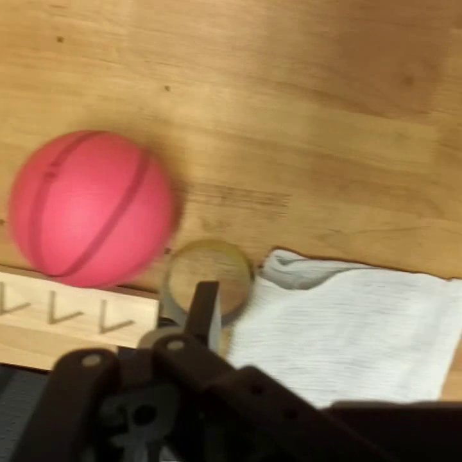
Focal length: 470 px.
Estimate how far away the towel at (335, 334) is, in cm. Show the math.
Actual size ≈ 21.3 cm
Edge pixels: (237, 318), (454, 354)
Size in pixels = √((454 - 237)² + (354 - 318)²) = 220 px
Depth = focal length · actual size / size in pixels = 470 · 21.3 / 220 = 45.5 cm
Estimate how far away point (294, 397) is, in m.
0.090
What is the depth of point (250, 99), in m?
0.389
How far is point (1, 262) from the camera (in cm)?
43.7
